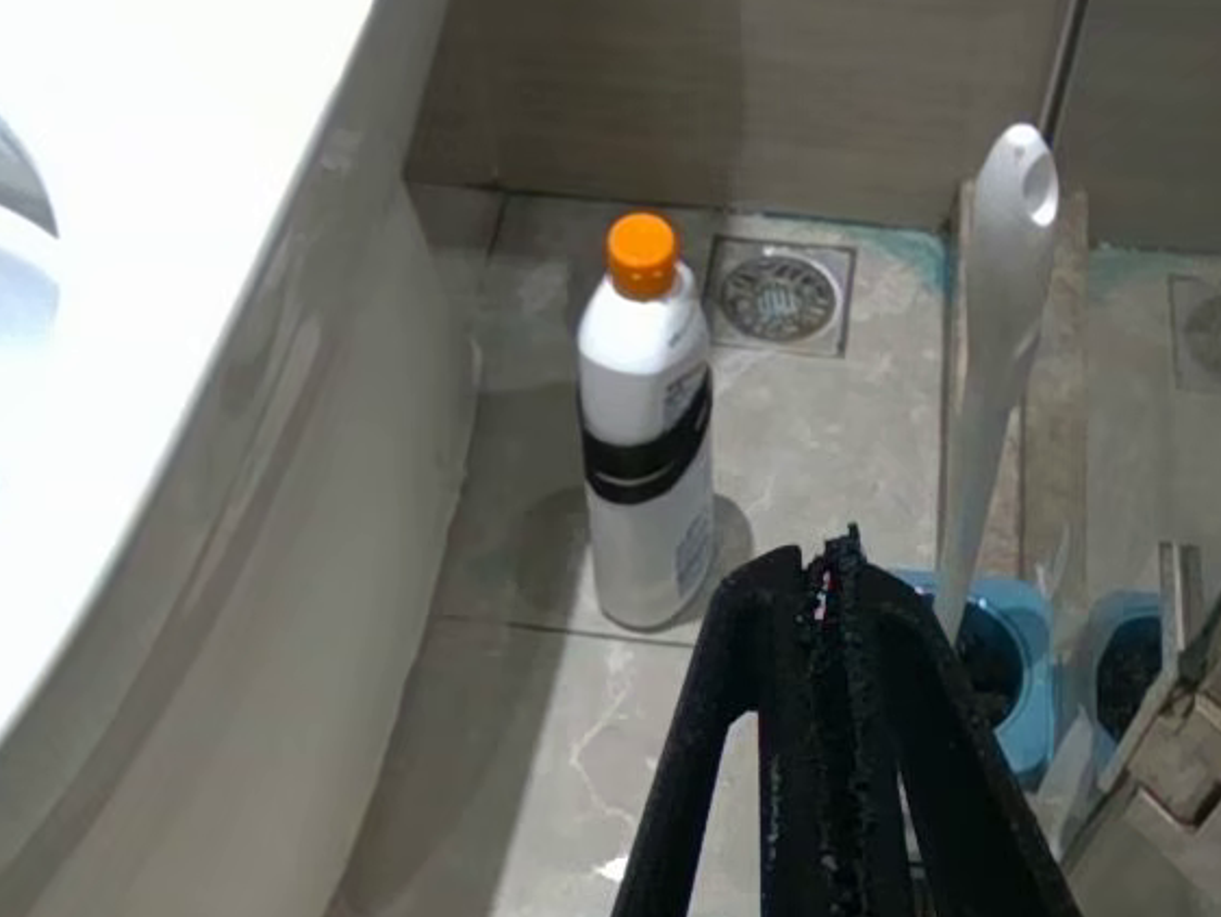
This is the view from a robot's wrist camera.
Tell me how wide the cleaner bottle is. Use centimetres. Format: JSON
Answer: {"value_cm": 6.9}
